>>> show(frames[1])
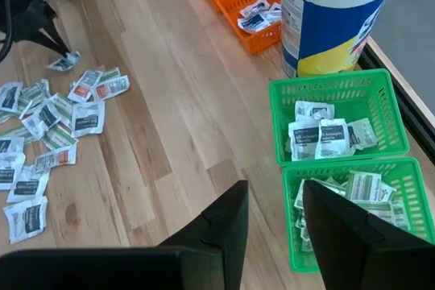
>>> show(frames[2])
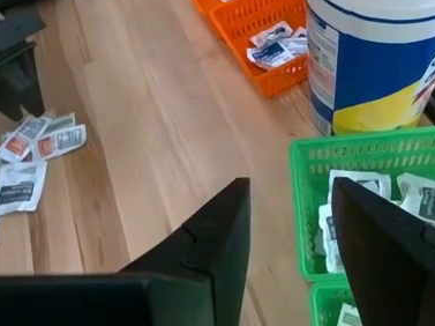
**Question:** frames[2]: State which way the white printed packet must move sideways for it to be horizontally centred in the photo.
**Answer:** Right

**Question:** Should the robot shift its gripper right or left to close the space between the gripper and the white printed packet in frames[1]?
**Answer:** Left

